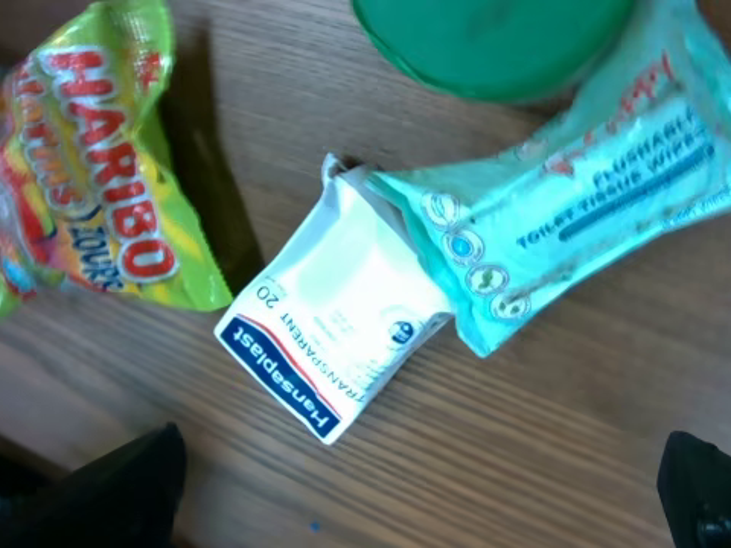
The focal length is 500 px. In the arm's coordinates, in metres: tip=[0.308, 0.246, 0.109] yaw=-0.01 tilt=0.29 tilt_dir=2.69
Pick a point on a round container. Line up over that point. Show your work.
Round container: at (489, 50)
Where the gripper would land: (486, 300)
Gap right in the image ~ 0.003 m
Gap up in the image ~ 0.076 m
Image right, in the arm's axes = (cos(yaw), sin(yaw)) = (cos(-0.01), sin(-0.01)) = (1.000, -0.010)
Image up, in the arm's axes = (-sin(yaw), cos(yaw)) = (0.010, 1.000)
Move = gap right * image right + gap up * image up = 0.003 * (1.000, -0.010) + 0.076 * (0.010, 1.000) = (0.004, 0.076) m
New position = tip + move = (0.308, 0.246) + (0.004, 0.076) = (0.312, 0.322) m
Distance to move = sqrt(0.004**2 + 0.076**2) = 0.076 m
Already lined up (within 0.02 m)? 0.076 >= 0.02, so no
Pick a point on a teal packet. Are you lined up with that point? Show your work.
Teal packet: at (661, 157)
Where the gripper would land: (486, 300)
Gap right in the image ~ 0.049 m
Gap up in the image ~ 0.050 m
Image right, in the arm's axes = (cos(yaw), sin(yaw)) = (cos(-0.01), sin(-0.01)) = (1.000, -0.010)
Image up, in the arm's axes = (-sin(yaw), cos(yaw)) = (0.010, 1.000)
Move = gap right * image right + gap up * image up = 0.049 * (1.000, -0.010) + 0.050 * (0.010, 1.000) = (0.050, 0.050) m
New position = tip + move = (0.308, 0.246) + (0.050, 0.050) = (0.358, 0.296) m
Distance to move = sqrt(0.050**2 + 0.050**2) = 0.071 m
Lined up (within 0.02 m)? 0.071 >= 0.02, so no
